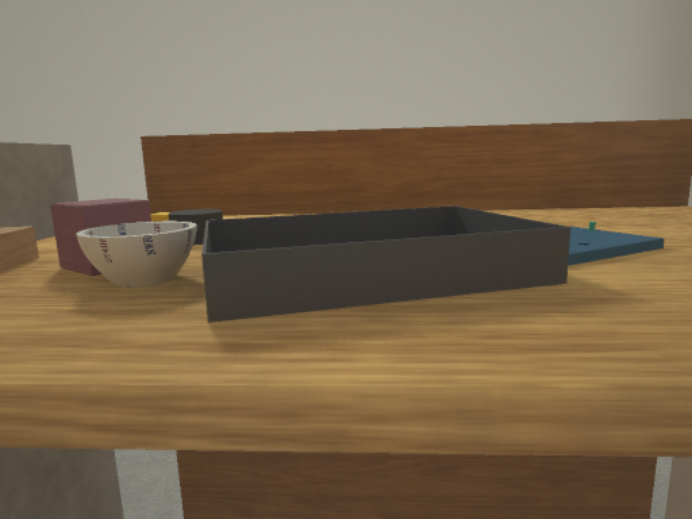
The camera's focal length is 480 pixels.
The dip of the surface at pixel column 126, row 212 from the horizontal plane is 90°.
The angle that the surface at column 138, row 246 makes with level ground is 77°.
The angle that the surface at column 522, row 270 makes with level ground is 90°.
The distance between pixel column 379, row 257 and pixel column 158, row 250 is 15.9 cm.
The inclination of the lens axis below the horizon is 12°.
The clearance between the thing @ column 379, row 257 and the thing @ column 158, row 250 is 0.7 cm.
